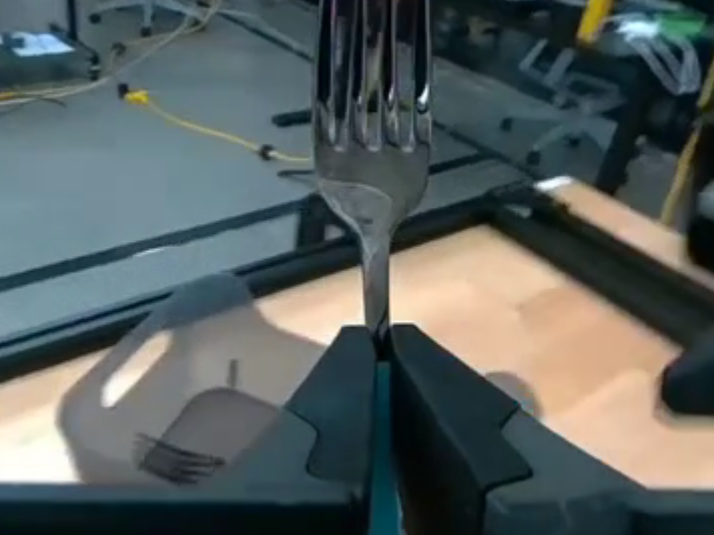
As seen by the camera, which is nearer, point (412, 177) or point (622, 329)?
point (412, 177)

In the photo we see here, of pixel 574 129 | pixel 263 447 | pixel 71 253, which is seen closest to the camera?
pixel 263 447

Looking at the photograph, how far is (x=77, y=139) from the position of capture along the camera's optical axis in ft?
8.04

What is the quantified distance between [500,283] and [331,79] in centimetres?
46.1

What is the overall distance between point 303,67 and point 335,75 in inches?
140.05

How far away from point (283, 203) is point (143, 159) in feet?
1.95

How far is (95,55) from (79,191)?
1.11 m

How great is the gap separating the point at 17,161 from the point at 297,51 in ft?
6.28

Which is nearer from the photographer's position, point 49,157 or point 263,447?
point 263,447

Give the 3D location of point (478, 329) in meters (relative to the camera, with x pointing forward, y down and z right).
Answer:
(0.497, 0.046, 0.090)

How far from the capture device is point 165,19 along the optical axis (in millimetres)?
3721

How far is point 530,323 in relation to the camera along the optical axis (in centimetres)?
51.4

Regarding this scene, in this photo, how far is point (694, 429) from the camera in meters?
0.45

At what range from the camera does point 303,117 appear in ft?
9.73

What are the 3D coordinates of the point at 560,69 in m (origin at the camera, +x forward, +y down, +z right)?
(3.064, -0.935, 0.949)

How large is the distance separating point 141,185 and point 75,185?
8.80 inches

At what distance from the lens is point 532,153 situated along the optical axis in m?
2.87

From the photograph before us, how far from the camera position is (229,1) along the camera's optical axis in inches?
154.78

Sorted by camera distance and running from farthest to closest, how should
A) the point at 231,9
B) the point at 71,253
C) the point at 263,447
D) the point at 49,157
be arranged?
the point at 231,9, the point at 49,157, the point at 71,253, the point at 263,447

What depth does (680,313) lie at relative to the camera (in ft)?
1.77

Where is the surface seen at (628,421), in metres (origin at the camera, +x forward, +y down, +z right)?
(0.440, 0.100, 0.177)

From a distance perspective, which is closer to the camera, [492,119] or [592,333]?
[592,333]

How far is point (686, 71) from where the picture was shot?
6.248 feet
